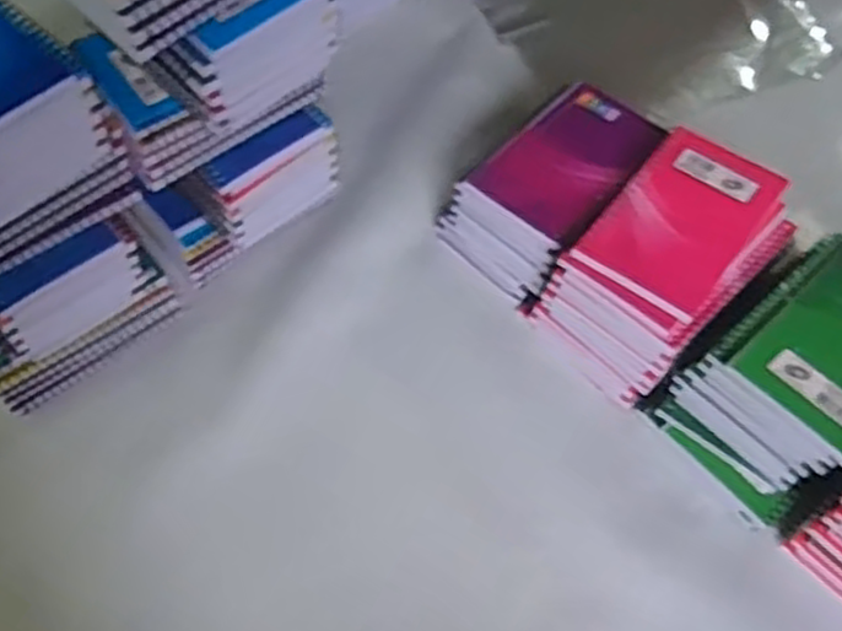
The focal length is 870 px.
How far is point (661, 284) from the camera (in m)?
0.525
